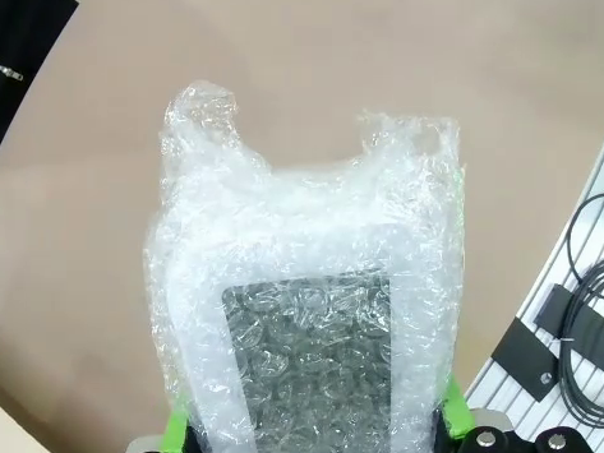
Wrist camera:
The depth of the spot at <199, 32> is 459 millimetres.
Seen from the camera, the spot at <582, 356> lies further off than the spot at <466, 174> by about 95 millimetres.
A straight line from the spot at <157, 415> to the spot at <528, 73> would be 537 millimetres long.
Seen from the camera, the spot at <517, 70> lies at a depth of 429 millimetres.
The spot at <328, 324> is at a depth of 108 millimetres.
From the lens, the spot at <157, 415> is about 450 millimetres away.
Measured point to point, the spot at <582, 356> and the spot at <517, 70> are 383 millimetres apart.
